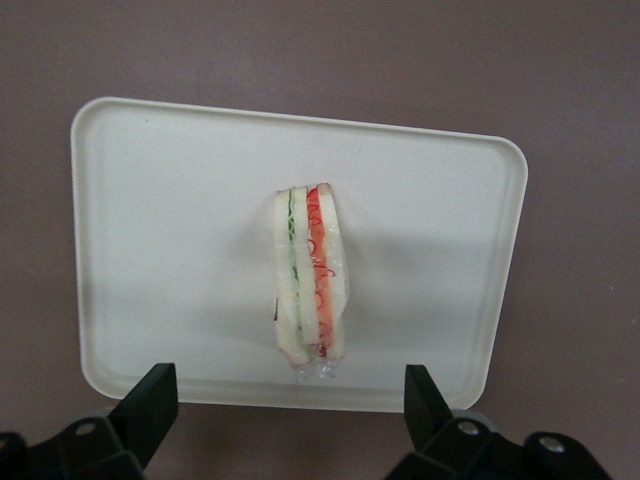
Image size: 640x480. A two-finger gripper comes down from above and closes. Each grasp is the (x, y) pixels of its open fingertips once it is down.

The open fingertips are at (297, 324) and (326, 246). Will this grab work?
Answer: No

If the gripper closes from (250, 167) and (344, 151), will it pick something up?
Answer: No

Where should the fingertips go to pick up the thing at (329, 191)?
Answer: [[262, 281], [359, 277]]

